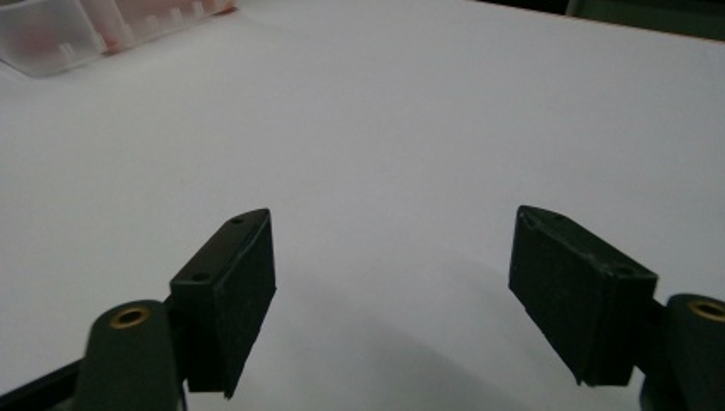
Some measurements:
Would you say the point at 151,172 or the bin at pixel 53,35 is farther from the camera?
Answer:
The bin at pixel 53,35
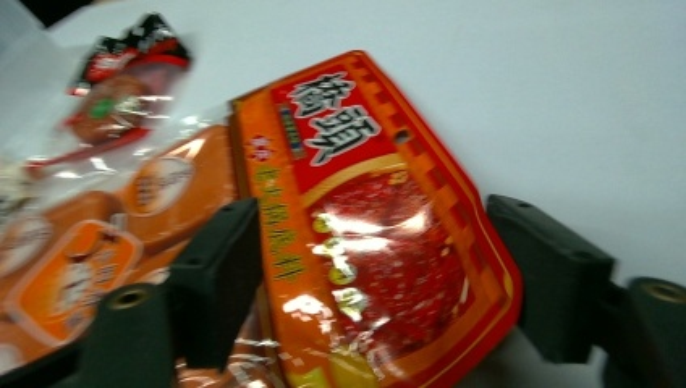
Would you say the point at 248,138 or the point at 607,366 is farther from the camera?
Answer:
The point at 248,138
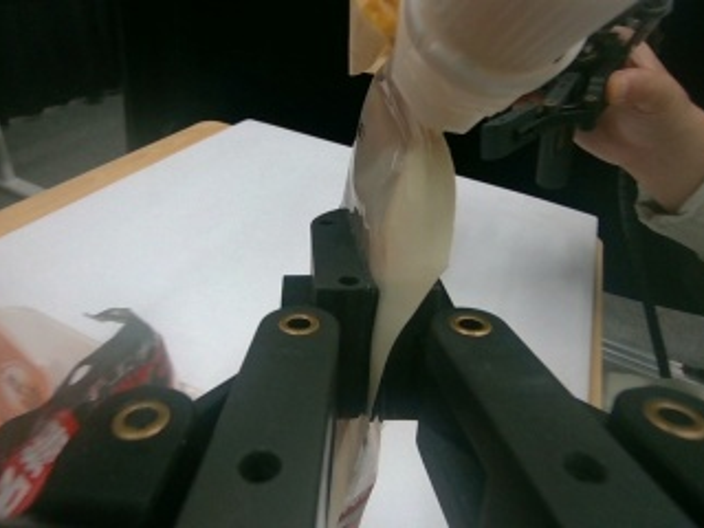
Would you say the point at 621,20 or the pouch at pixel 401,221 is farther from the camera?
Answer:
The point at 621,20
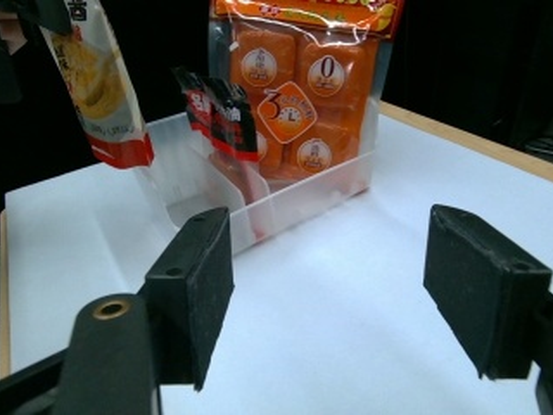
Would you say the point at 356,367 or the small red-and-black packet at pixel 220,116 is farther from the camera?
Answer:
The small red-and-black packet at pixel 220,116
